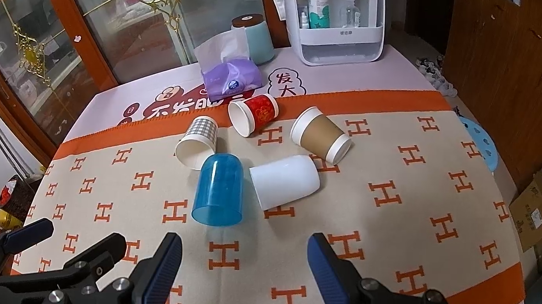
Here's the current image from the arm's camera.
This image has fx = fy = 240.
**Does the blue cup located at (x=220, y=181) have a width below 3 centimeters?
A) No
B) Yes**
A) No

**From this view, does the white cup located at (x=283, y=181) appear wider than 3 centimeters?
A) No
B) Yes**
B) Yes

